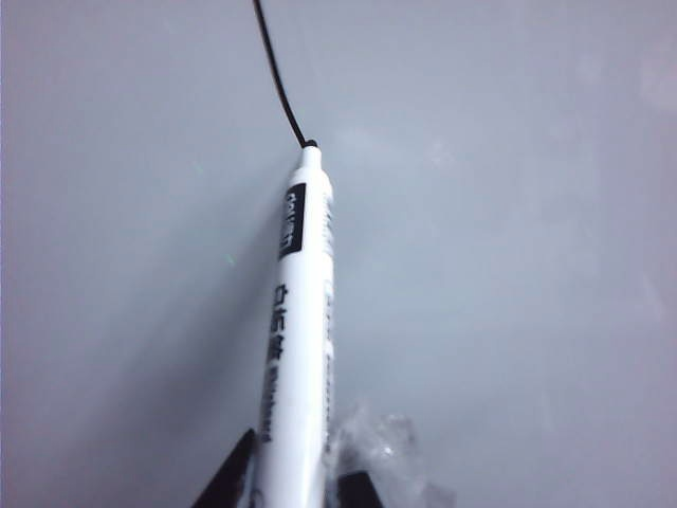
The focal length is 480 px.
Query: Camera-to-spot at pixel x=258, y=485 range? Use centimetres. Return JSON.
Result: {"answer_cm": 8.0}
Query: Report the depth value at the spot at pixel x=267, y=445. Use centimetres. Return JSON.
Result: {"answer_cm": 8.2}
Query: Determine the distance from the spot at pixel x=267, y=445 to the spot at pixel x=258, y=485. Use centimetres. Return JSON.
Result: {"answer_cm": 0.6}
